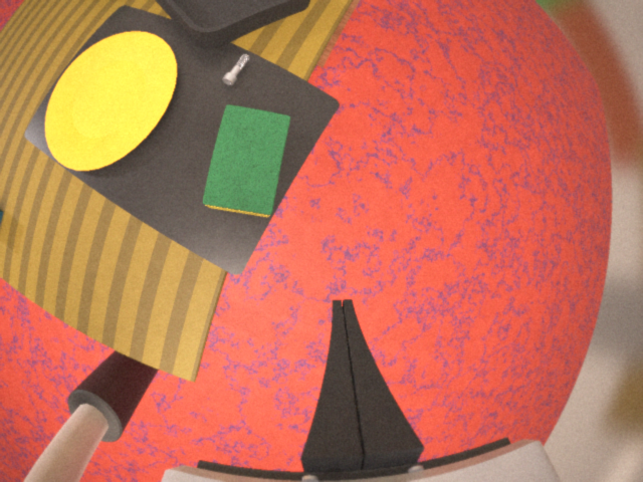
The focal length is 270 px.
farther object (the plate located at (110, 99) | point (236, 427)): Point (236, 427)
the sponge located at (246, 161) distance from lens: 25.0 cm
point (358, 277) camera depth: 118.9 cm
